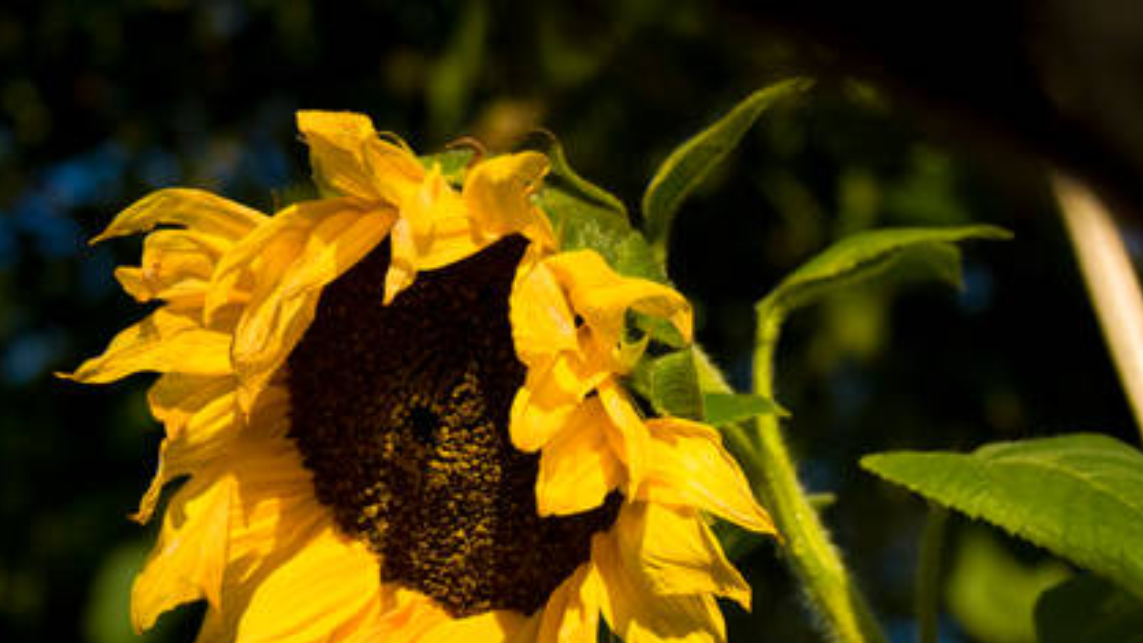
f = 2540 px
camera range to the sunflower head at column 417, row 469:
0.717 metres
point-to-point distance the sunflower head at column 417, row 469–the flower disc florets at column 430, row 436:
0.011 metres
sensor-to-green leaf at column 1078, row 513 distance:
0.655 metres
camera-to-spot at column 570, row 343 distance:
0.653 metres
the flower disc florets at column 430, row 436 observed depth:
0.712 metres
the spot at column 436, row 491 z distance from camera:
0.712 metres
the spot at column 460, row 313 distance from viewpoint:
0.713 metres
